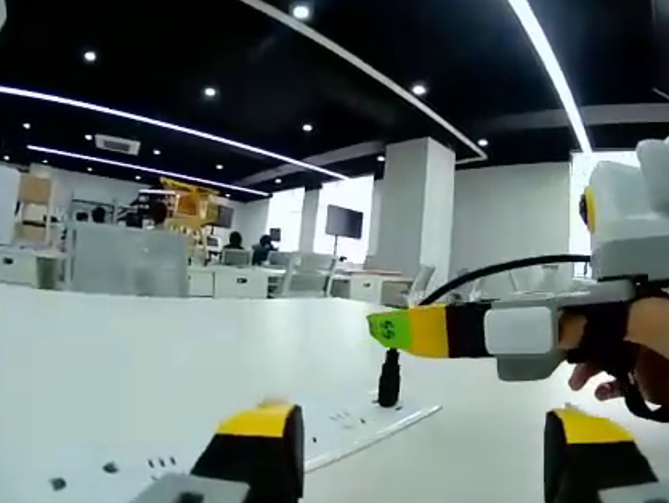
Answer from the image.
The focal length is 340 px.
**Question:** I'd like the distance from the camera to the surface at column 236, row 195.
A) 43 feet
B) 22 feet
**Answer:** B)

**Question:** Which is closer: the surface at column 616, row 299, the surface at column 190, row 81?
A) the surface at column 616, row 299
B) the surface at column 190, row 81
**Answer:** A)

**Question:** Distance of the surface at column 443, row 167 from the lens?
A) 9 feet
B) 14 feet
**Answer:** B)

